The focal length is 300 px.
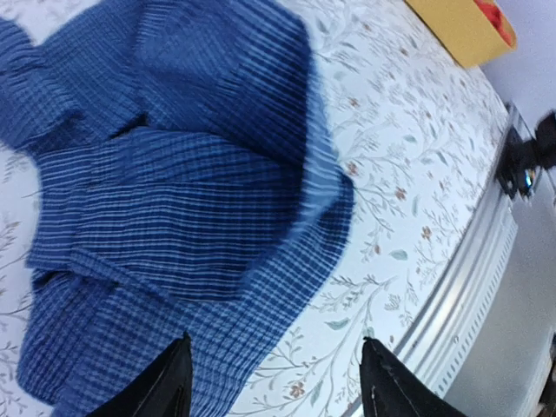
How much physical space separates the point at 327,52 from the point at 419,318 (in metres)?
0.342

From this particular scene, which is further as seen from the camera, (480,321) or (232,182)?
(480,321)

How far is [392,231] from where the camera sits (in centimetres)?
31.1

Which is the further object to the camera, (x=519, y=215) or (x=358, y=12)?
(x=519, y=215)

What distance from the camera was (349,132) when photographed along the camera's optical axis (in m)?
0.318

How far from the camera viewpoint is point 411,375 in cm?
6.5

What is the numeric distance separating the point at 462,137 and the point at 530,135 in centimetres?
37.1

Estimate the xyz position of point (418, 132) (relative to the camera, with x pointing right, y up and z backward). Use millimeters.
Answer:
(193, 97, -361)

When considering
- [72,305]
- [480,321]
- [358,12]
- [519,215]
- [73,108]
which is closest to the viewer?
[72,305]

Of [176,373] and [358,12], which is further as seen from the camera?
[358,12]

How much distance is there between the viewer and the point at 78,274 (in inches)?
7.41

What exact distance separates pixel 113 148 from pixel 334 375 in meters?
0.289

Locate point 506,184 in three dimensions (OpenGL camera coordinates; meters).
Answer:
(0.420, 0.036, -0.424)

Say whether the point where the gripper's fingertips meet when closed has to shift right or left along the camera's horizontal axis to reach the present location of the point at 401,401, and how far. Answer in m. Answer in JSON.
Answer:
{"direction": "right", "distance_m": 0.031}

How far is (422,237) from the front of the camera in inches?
12.83

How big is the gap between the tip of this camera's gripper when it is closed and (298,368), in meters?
0.183

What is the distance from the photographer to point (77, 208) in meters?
0.199

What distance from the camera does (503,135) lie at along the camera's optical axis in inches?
18.44

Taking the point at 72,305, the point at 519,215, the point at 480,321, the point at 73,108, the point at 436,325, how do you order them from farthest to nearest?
the point at 519,215
the point at 480,321
the point at 436,325
the point at 73,108
the point at 72,305

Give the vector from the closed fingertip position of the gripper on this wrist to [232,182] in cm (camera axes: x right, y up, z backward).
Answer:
(-3.3, 6.9, -13.3)

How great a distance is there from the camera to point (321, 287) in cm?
26.9

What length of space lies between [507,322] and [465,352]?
139mm

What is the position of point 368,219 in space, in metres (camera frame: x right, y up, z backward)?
(0.099, -0.016, -0.303)

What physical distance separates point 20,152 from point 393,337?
42.0 cm

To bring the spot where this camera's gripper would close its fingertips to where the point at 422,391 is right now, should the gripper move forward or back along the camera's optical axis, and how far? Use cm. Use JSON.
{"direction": "back", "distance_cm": 3.5}

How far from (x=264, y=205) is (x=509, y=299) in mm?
467

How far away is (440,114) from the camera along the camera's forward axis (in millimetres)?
391
